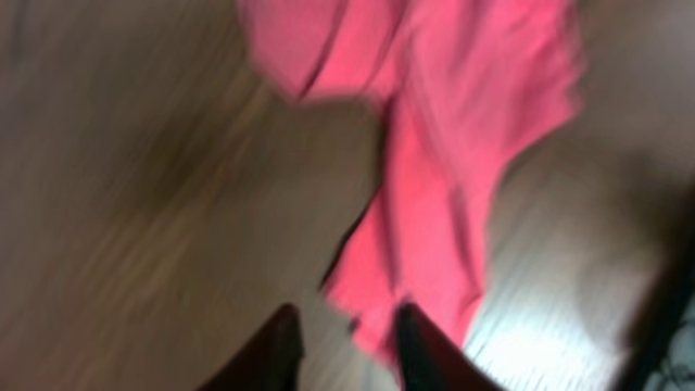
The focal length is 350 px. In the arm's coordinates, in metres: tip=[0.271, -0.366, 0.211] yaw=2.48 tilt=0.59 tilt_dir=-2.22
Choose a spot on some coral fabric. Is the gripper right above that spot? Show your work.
Coral fabric: at (462, 68)
Where the gripper would land: (349, 268)
Gap right in the picture ≈ 0.104 m
Gap up in the picture ≈ 0.186 m
Picture right, in the arm's axes = (cos(yaw), sin(yaw)) = (cos(2.48), sin(2.48)) = (-0.789, 0.614)
Picture up, in the arm's axes = (-sin(yaw), cos(yaw)) = (-0.614, -0.789)
Move = gap right × picture right + gap up × picture up = 0.104 × (-0.789, 0.614) + 0.186 × (-0.614, -0.789) = (-0.196, -0.083) m
Target = tip + move = (0.271, -0.366) + (-0.196, -0.083) = (0.075, -0.449) m
Length of the move = √((-0.196)² + (-0.083)²) = 0.213 m
Lined up (within 0.02 m)? 0.213 ≥ 0.02, so no
